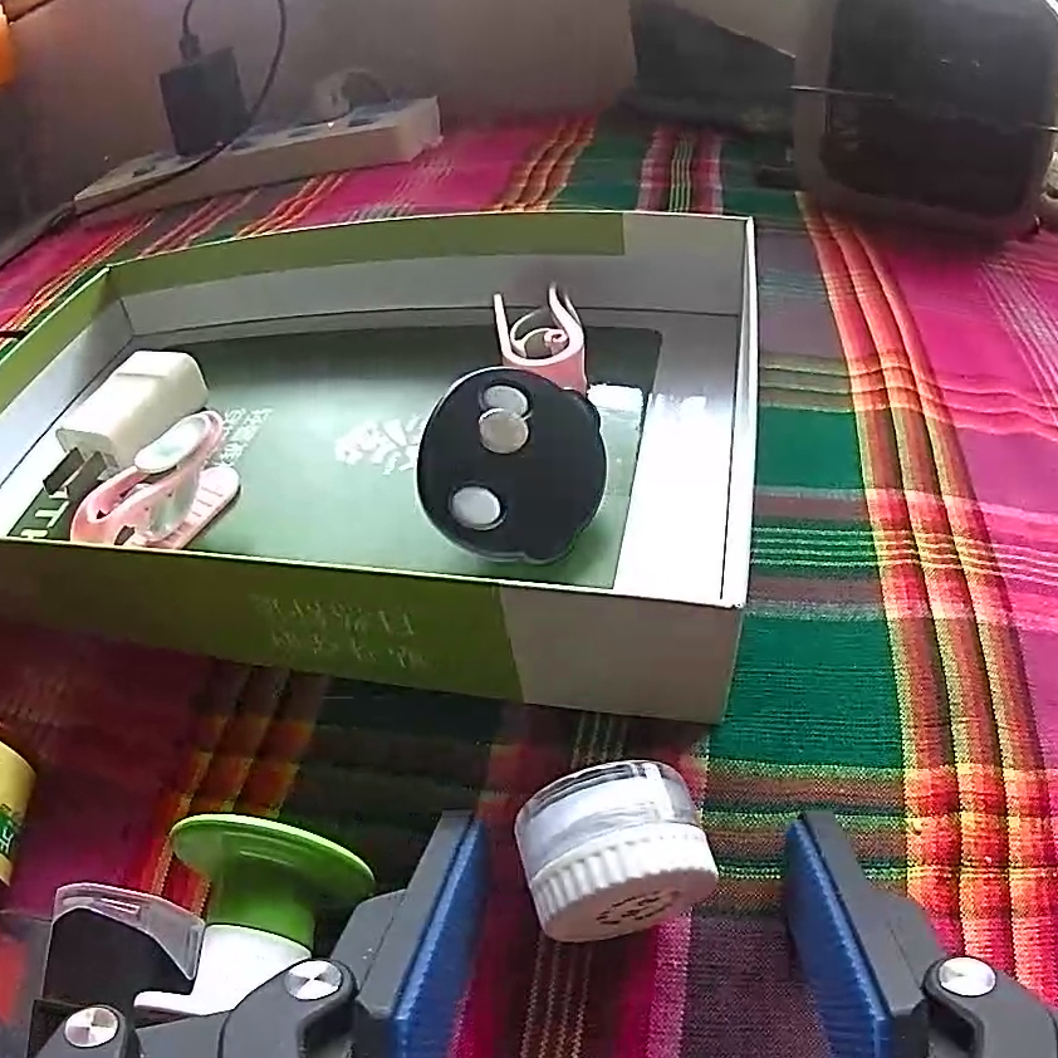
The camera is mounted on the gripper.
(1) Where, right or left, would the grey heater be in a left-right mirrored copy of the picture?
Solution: left
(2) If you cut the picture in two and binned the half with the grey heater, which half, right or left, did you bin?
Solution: right
